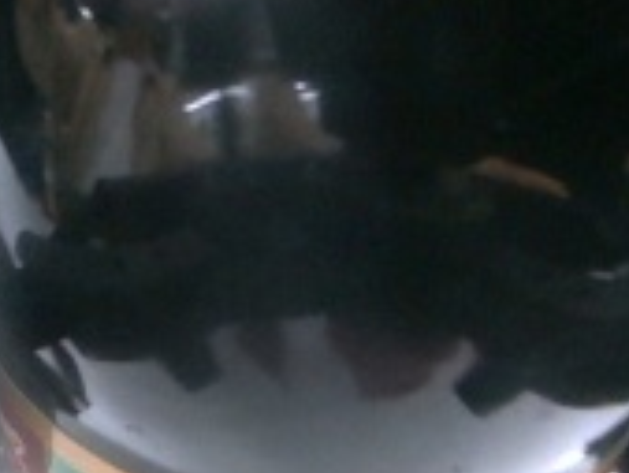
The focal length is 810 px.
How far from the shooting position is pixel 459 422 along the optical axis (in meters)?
0.06

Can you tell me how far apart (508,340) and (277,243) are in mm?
18

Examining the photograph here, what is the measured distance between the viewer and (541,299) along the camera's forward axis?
0.06 metres

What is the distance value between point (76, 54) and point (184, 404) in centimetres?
2.7

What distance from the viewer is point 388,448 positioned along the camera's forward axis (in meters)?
0.06

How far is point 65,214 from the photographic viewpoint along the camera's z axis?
0.06 metres

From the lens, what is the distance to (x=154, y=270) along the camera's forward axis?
0.06 m

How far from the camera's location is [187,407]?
2.41 inches

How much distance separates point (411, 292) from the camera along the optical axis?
0.06 metres

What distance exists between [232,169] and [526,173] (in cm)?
1.9

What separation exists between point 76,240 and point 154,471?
2.2 cm

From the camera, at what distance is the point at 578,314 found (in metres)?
0.06

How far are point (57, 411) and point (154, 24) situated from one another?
3.5 centimetres

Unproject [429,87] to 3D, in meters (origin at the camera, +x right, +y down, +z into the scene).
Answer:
(0.007, -0.009, 0.050)

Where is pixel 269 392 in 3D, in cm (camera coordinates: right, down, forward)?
(-0.3, 1.1, 6.0)

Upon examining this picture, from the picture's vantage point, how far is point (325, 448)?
6.3 centimetres

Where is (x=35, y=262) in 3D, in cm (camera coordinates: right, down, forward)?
(-2.1, 0.2, 5.8)

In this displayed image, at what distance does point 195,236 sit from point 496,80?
21 millimetres
